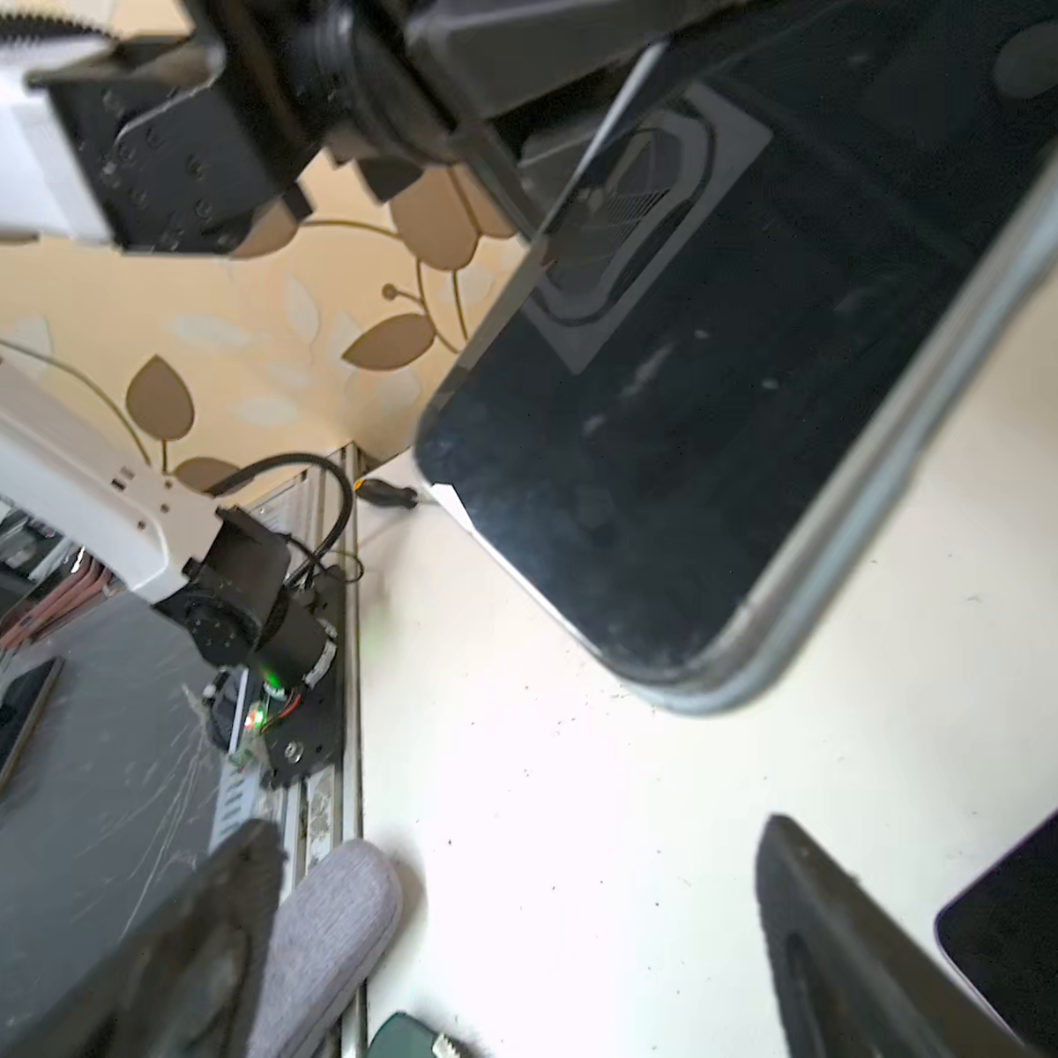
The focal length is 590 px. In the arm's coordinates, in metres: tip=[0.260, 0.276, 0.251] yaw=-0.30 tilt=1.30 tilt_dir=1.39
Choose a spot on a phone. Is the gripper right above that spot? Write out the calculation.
Phone: pixel (844, 170)
Where the gripper would land: (740, 1055)
Offset right in the picture ≈ 0.072 m
Offset up in the picture ≈ 0.053 m
Picture right, in the arm's axes = (cos(yaw), sin(yaw)) = (cos(-0.30), sin(-0.30)) = (0.955, -0.296)
Picture up, in the arm's axes = (-sin(yaw), cos(yaw)) = (0.296, 0.955)
Move = offset right × picture right + offset up × picture up = 0.072 × (0.955, -0.296) + 0.053 × (0.296, 0.955) = (0.084, 0.029) m
Target = tip + move = (0.260, 0.276) + (0.084, 0.029) = (0.344, 0.305) m
Length of the move = √(0.084² + 0.029²) = 0.089 m
Lined up (within 0.02 m)? 0.089 ≥ 0.02, so no
